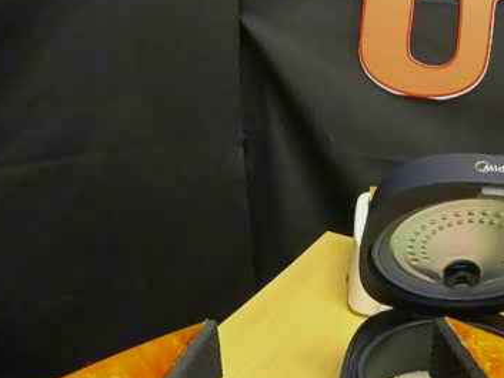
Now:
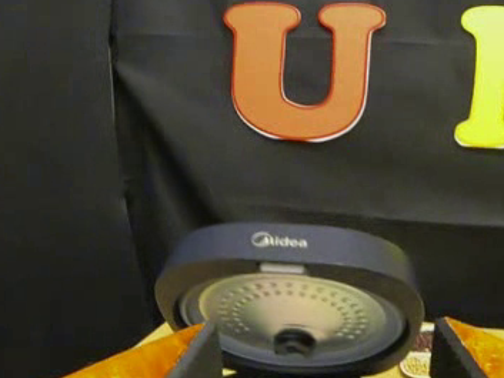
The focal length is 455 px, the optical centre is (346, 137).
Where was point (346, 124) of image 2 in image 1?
[468, 84]
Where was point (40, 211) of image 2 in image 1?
[161, 158]
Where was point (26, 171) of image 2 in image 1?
[151, 119]
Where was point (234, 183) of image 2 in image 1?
[356, 135]
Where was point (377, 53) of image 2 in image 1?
[500, 21]
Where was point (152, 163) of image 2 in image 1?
[271, 116]
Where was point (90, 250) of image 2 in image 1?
[204, 198]
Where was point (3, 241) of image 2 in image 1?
[121, 187]
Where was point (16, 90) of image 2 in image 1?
[146, 39]
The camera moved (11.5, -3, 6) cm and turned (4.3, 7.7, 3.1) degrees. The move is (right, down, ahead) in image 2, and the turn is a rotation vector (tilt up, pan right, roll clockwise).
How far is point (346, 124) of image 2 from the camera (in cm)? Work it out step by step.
Match in image 1: (468, 84)
Lens distortion: too large to triangulate
Depth by eye ≈ 82.4 cm
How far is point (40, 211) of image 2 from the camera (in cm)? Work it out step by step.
Match in image 1: (161, 158)
Lens distortion: too large to triangulate
Depth by eye ≈ 71.3 cm
